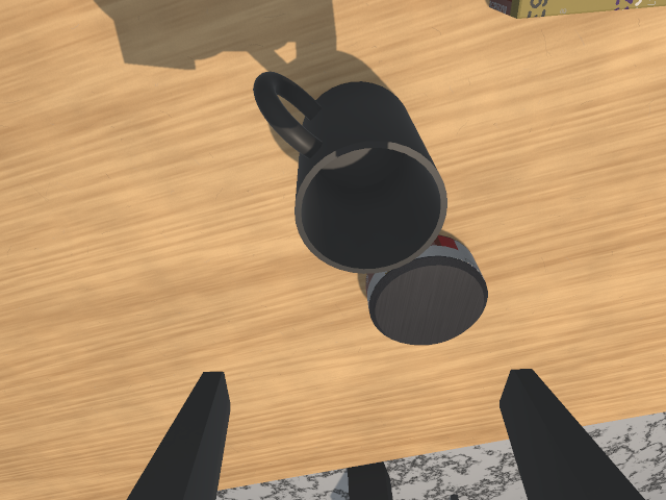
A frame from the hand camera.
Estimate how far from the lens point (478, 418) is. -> 45.2 centimetres.
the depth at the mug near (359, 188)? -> 28.8 centimetres.
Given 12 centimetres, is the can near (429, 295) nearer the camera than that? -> No.
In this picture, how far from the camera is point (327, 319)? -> 36.3 centimetres.
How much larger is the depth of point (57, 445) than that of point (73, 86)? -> 20.7 centimetres.
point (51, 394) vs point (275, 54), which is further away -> Point (51, 394).
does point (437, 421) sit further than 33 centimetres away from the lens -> Yes.
